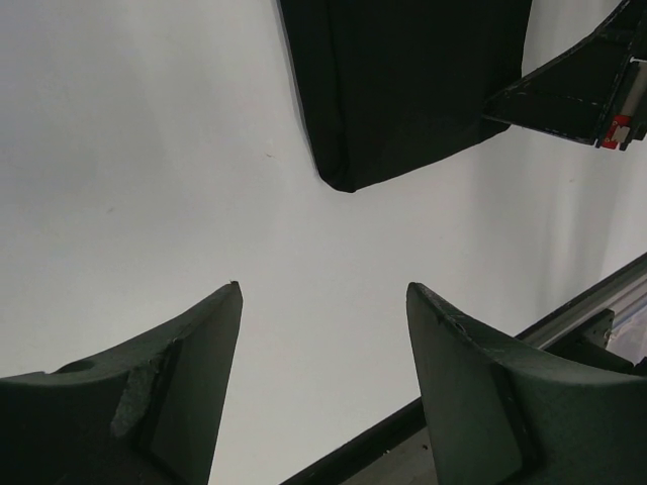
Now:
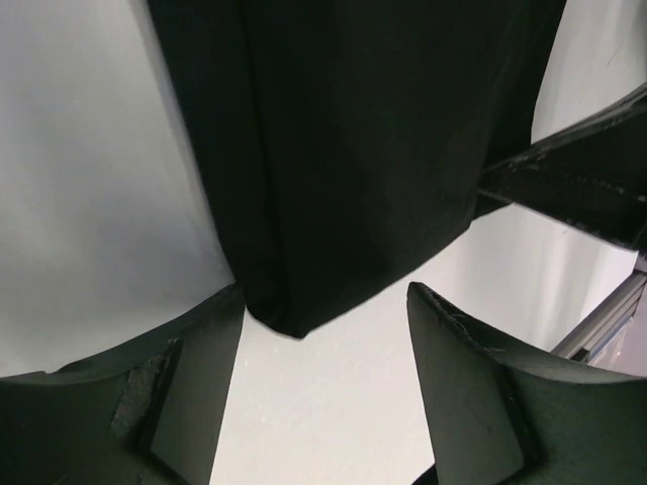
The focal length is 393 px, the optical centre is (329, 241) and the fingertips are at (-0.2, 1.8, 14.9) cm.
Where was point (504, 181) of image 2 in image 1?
[502, 106]
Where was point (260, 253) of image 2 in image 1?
[327, 127]
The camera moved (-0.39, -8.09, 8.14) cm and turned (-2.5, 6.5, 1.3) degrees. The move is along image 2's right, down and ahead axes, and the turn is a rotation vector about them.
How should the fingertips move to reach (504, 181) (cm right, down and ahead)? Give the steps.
Match in image 1: (502, 106)
Lens distortion: small
Without the rotation = (502, 106) rotated by (2.5, -6.5, -1.3) degrees = (450, 89)
Disparity in y = 89 − 181 = -92 px
Pixels from centre = 89 − 241 = -152 px
Depth = (focal length × move down − pixels from centre × move ahead) ÷ disparity = (393 × (-8.09) − (-152) × 8.14) ÷ (-92) = (-3179.37 − (-1237.28)) ÷ (-92) = -1942.09 ÷ (-92) = 21.1 cm
Right of the camera = (x − centre x) × depth ÷ focal length = (504 − 329) × 21.1 ÷ 393 = 9.4 cm
Down from the camera = (y − centre y) × depth ÷ focal length = (181 − 241) × 21.1 ÷ 393 = -3.2 cm
From the fingertips = (right, down, depth) − fingertips = (9.4, -3.2, 21.1) − (-0.2, 1.8, 14.9) = (9.6, -5.0, 6.2) cm
Between the fingers? no
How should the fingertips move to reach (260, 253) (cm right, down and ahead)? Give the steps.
Match in image 1: (327, 127)
Lens distortion: small
Without the rotation = (327, 127) rotated by (2.5, -6.5, -1.3) degrees = (279, 108)
Disparity in y = 108 − 253 = -145 px
Pixels from centre = 108 − 241 = -133 px
Depth = (focal length × move down − pixels from centre × move ahead) ÷ disparity = (393 × (-8.09) − (-133) × 8.14) ÷ (-145) = (-3179.37 − (-1082.62)) ÷ (-145) = -2096.75 ÷ (-145) = 14.5 cm
Right of the camera = (x − centre x) × depth ÷ focal length = (260 − 329) × 14.5 ÷ 393 = -2.5 cm
Down from the camera = (y − centre y) × depth ÷ focal length = (253 − 241) × 14.5 ÷ 393 = 0.4 cm
From the fingertips = (right, down, depth) − fingertips = (-2.5, 0.4, 14.5) − (-0.2, 1.8, 14.9) = (-2.3, -1.4, -0.4) cm
Between the fingers? maybe
